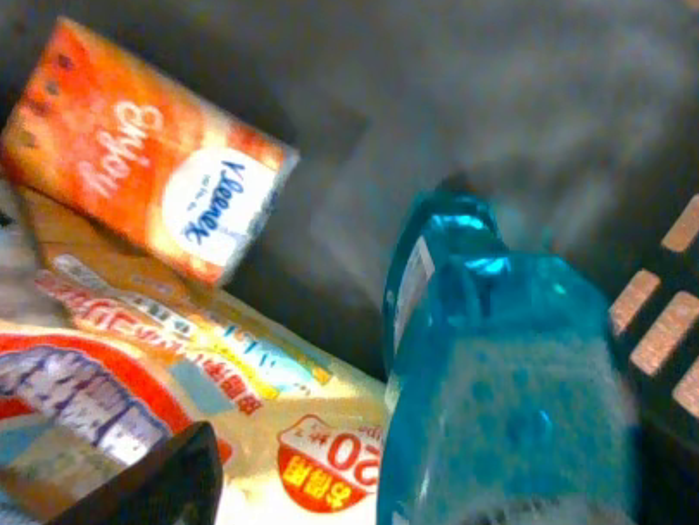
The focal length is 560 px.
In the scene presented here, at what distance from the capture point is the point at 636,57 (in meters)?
0.181

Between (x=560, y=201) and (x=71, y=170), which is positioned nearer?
(x=71, y=170)

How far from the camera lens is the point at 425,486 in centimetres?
7.2

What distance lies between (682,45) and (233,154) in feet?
0.498

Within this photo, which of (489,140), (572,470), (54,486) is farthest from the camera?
(489,140)

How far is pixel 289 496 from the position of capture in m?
0.177

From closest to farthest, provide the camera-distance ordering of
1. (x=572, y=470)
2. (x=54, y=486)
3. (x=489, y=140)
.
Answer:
(x=572, y=470) < (x=54, y=486) < (x=489, y=140)

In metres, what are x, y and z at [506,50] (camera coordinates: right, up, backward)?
(0.054, 0.073, -0.185)

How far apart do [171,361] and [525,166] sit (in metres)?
0.133

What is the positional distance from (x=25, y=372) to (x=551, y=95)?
0.185 metres

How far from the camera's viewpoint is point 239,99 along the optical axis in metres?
0.196

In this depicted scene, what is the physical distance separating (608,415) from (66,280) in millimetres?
148

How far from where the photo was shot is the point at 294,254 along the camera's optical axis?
206 mm

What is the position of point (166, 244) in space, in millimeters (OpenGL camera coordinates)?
(-55, 6, -178)

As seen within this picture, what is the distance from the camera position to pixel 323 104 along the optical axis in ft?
0.636

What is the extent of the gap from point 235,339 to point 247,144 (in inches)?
2.36

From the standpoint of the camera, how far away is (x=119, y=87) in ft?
0.556

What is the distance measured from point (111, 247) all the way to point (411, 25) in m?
0.119

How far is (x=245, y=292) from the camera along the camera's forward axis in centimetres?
21.0

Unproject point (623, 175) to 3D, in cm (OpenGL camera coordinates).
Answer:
(9.9, 3.2, -19.2)

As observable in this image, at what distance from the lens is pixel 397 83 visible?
0.191 metres

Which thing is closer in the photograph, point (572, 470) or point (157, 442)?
point (572, 470)
